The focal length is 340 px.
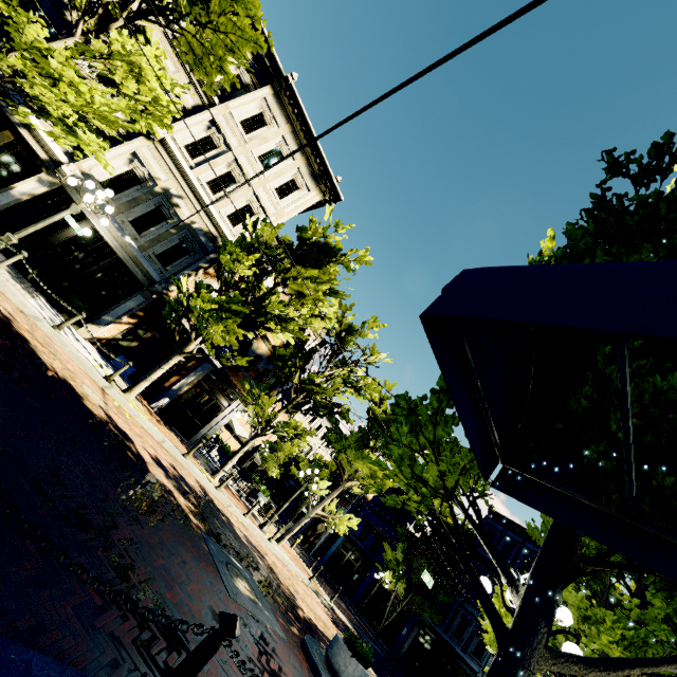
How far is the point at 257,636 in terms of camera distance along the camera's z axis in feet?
19.0

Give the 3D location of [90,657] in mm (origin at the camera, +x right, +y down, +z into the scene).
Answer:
(-1869, 2403, 2551)

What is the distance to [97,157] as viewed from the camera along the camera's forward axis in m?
10.3

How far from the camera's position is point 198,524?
791cm

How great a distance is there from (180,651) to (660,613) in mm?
7532

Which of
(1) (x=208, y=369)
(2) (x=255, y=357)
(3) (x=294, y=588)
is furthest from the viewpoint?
(2) (x=255, y=357)

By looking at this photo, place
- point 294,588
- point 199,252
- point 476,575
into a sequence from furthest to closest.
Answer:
1. point 199,252
2. point 294,588
3. point 476,575

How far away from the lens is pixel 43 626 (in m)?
2.41

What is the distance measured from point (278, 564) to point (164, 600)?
36.8ft

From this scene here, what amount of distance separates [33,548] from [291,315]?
10.8 metres

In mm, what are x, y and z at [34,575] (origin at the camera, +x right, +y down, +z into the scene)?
(-2409, 1881, 2682)

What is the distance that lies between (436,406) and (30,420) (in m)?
5.39

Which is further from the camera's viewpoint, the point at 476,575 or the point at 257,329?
the point at 257,329

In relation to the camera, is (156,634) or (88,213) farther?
(88,213)

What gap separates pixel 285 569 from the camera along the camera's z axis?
1398 centimetres

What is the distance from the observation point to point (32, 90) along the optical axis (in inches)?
335

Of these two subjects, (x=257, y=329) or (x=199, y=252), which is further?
(x=199, y=252)

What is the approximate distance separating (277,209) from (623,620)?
59.8 ft

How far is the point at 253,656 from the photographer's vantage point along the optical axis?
5.02 meters

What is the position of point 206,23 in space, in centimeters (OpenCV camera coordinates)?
(-372, -889, 956)

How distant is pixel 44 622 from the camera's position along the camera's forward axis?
96.3 inches

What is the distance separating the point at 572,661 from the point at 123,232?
54.8 ft

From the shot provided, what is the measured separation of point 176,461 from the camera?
11.4 m
